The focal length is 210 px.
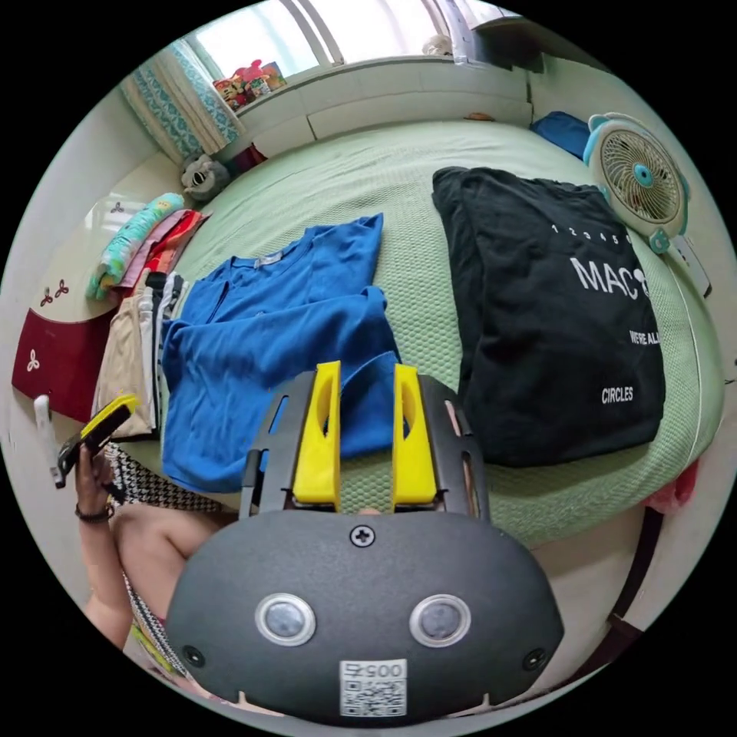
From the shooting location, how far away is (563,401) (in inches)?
4.83

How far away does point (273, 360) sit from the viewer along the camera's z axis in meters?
0.249

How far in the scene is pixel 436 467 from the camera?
6.6 centimetres

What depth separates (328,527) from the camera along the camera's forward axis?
4.5cm

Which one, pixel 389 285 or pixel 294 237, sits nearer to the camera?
pixel 389 285

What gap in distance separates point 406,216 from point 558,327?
0.287m

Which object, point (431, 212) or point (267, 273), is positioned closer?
point (431, 212)

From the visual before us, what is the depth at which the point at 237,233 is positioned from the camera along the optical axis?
0.438 metres

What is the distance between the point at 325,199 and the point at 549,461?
565 millimetres

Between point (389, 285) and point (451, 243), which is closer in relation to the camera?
point (451, 243)

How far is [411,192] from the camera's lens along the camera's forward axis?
0.317 metres

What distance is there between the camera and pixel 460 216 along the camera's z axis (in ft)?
0.635

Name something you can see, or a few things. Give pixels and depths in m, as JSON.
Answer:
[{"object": "black shirt", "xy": [553, 306], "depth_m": 0.134}]

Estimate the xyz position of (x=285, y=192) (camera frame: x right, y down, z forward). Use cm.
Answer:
(-25.6, -53.8, 47.2)

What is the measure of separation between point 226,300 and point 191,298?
12.6cm

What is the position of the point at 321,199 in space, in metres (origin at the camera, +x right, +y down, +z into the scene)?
(-0.115, -0.392, 0.382)

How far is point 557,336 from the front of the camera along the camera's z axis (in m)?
0.127

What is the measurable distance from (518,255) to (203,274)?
2.091 feet
